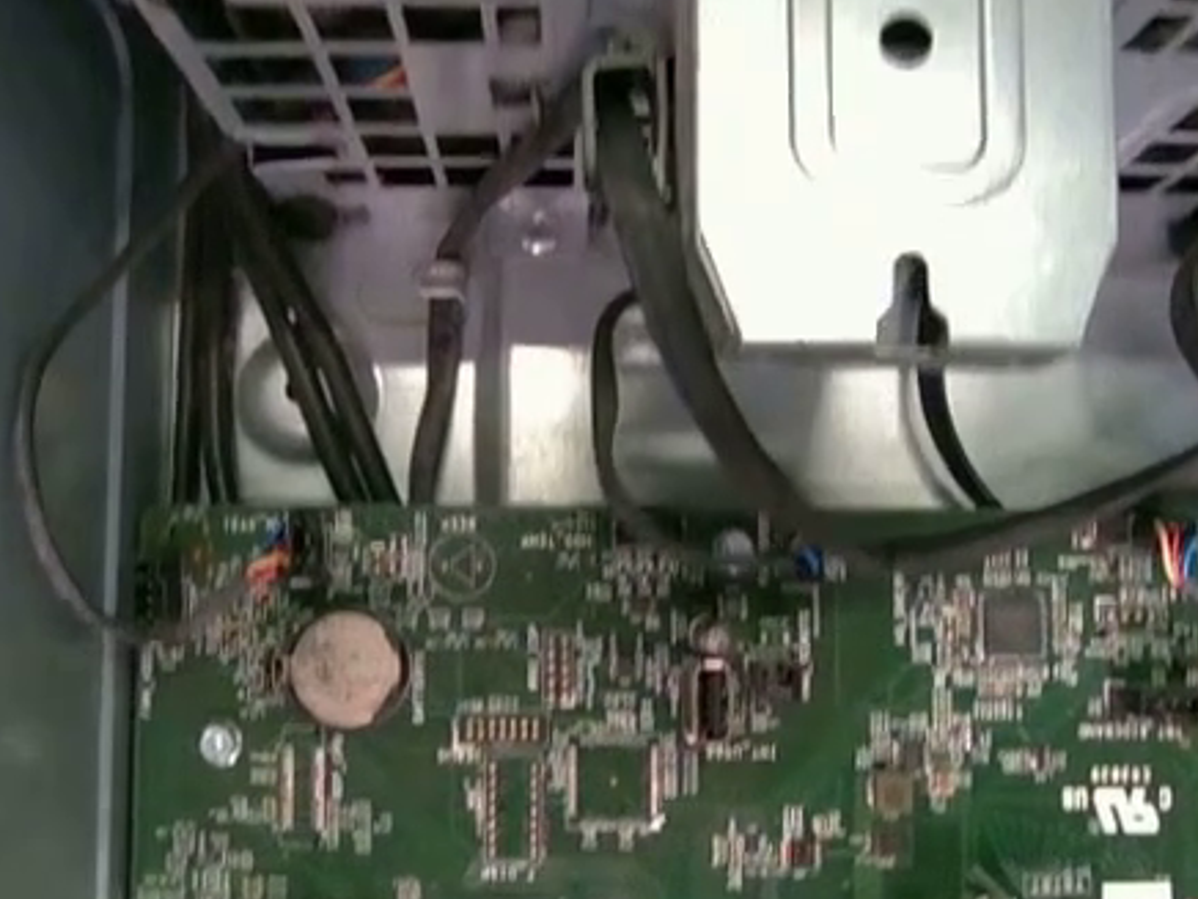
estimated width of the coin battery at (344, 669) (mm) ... 21
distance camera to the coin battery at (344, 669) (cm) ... 19.6
